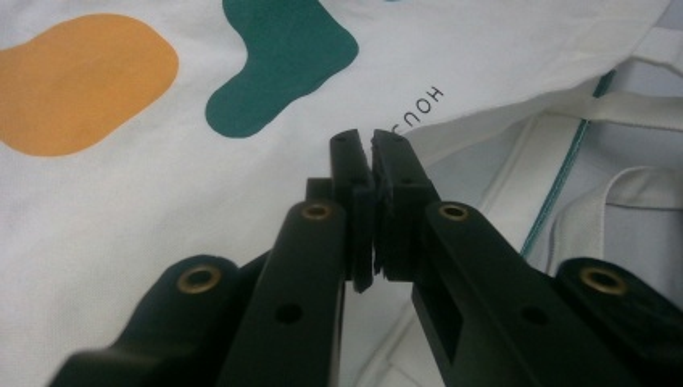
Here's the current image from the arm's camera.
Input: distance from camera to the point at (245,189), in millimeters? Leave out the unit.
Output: 170
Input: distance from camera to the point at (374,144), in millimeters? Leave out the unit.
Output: 117
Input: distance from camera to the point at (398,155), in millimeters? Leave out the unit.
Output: 102
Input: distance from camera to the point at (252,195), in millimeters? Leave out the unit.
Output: 168
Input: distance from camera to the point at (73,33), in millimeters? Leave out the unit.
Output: 191
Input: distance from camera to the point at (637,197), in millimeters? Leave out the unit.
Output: 191
